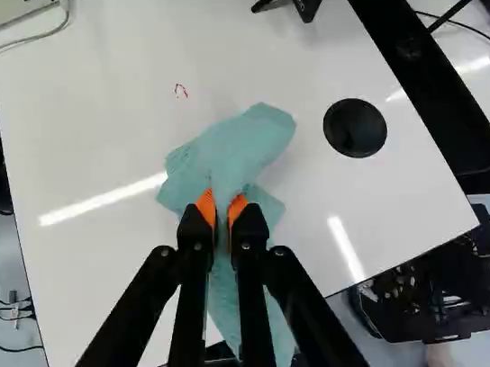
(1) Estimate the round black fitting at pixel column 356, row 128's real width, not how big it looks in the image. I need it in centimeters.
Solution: About 9.1 cm
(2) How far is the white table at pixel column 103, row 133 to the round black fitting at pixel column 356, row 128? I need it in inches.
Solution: About 14.5 in
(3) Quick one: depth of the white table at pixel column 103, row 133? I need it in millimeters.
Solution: About 317 mm
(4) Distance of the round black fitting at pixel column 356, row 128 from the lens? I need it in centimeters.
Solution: About 30.8 cm
